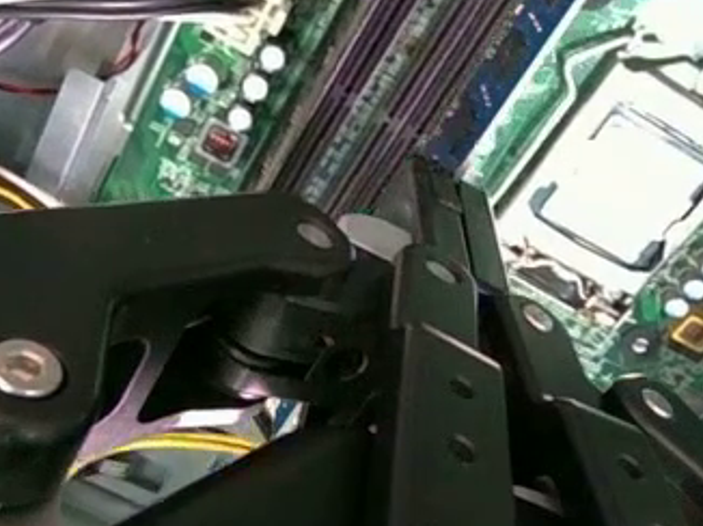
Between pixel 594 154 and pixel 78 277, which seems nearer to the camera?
pixel 78 277

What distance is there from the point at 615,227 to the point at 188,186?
11.5cm

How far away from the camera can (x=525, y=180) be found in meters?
0.222

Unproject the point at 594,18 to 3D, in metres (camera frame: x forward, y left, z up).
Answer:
(0.203, -0.058, 0.058)

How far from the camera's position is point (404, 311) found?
11.1 centimetres

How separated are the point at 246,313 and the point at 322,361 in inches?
0.50

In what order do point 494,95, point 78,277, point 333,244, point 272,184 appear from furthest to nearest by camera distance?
1. point 272,184
2. point 494,95
3. point 333,244
4. point 78,277

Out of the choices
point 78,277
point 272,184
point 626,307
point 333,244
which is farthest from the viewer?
point 626,307

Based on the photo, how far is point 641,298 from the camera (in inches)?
9.41

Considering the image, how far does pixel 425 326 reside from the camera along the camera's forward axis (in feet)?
0.340

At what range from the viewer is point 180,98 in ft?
0.700

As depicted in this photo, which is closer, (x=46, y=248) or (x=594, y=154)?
(x=46, y=248)

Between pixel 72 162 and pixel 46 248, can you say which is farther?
pixel 72 162

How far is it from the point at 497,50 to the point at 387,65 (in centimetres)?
2.7

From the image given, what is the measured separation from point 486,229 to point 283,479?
0.277ft

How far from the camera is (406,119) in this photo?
21.6 centimetres

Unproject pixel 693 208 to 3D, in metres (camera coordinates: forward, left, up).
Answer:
(0.220, -0.089, 0.014)

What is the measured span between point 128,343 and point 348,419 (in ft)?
0.094

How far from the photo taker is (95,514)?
0.302 m

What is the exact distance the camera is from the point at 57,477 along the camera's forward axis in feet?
0.248

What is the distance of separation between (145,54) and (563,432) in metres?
0.166

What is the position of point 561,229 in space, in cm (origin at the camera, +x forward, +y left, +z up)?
(22.7, -5.6, 0.9)

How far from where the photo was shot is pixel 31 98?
0.238 m
